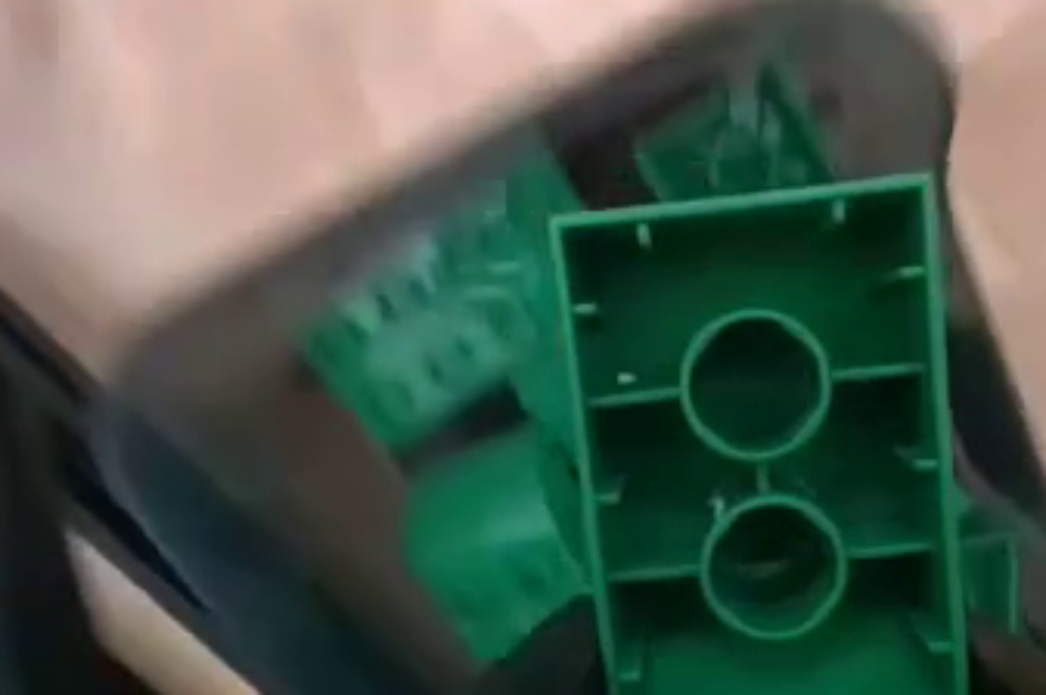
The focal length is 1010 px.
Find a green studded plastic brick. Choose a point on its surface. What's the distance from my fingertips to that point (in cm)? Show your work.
Where the fingertips would meet: pixel (755, 657), depth ≈ 11.0 cm
Green studded plastic brick: pixel (755, 302), depth ≈ 9.3 cm
Forward = object depth − fingertip depth = 9.3 − 11.0 = -1.7 cm
Right of the fingertips ≈ -0.2 cm
Down from the fingertips ≈ -3.6 cm
Straight-line distance = √(forward² + right² + down²) = √((-1.7)² + (-0.2)² + (-3.6)²) = 4.0 cm
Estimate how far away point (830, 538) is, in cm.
8.6
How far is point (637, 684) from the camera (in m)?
0.09
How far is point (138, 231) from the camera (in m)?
0.22
